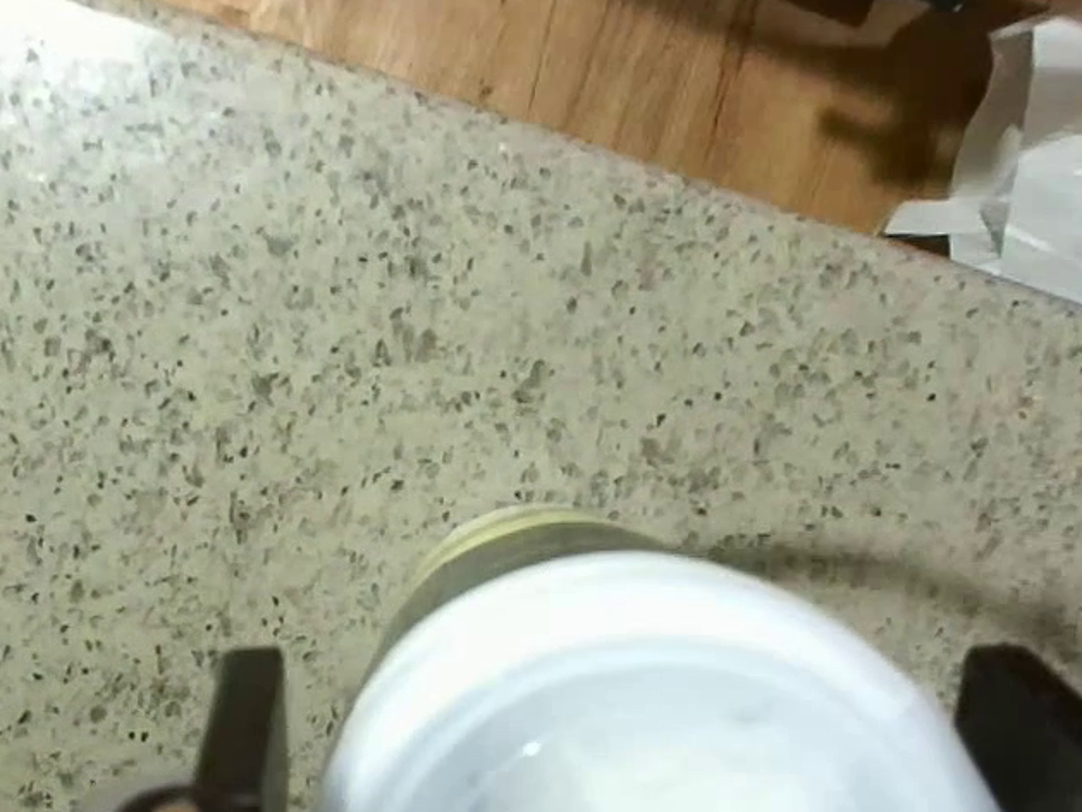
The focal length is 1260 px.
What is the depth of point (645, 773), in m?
0.143
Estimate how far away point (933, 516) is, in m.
0.346
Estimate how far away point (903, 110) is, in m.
1.151
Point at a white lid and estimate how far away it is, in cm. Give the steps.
Location: (649, 768)
Edge pixels: (329, 763), (971, 766)
Apparent span = √((971 − 329)² + (766 − 763)²) = 642 px
Physical span ≈ 7.3 cm
Distance = focal length × physical span / apparent span = 1260 × 7.3 / 642 = 14.3 cm
